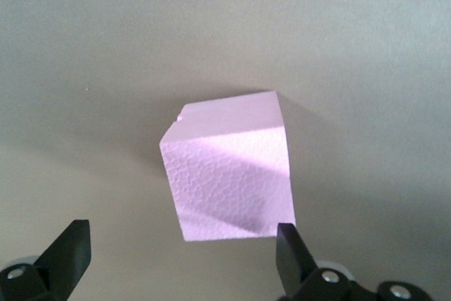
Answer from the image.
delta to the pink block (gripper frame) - right 19 mm, up 51 mm, back 18 mm
